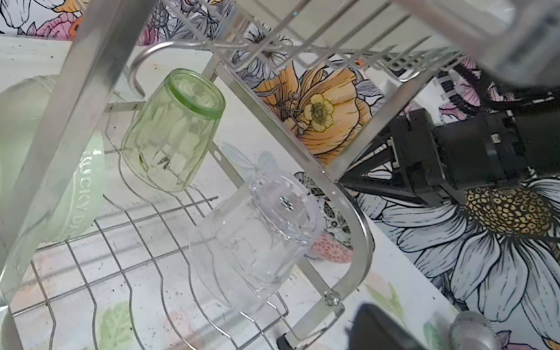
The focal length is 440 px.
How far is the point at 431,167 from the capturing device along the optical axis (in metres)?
0.431

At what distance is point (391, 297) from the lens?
26.34 inches

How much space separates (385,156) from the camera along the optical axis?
1.520ft

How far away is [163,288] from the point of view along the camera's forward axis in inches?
16.51

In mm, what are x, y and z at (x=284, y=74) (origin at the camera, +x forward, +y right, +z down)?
(904, 7, -190)

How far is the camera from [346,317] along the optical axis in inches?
22.76

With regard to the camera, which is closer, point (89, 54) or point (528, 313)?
point (89, 54)

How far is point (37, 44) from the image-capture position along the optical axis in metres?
0.539

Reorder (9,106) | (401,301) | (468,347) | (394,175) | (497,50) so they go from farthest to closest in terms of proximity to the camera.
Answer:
1. (401,301)
2. (468,347)
3. (394,175)
4. (9,106)
5. (497,50)

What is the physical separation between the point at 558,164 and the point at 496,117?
0.158ft

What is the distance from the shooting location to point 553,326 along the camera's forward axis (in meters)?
0.775

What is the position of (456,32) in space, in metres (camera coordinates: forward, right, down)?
(0.078, 0.026, -0.022)

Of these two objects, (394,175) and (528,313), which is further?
(528,313)

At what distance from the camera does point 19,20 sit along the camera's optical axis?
1.752 ft

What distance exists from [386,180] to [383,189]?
0.039ft

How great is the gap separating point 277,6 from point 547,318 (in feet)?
2.304

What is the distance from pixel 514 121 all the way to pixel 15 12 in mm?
572
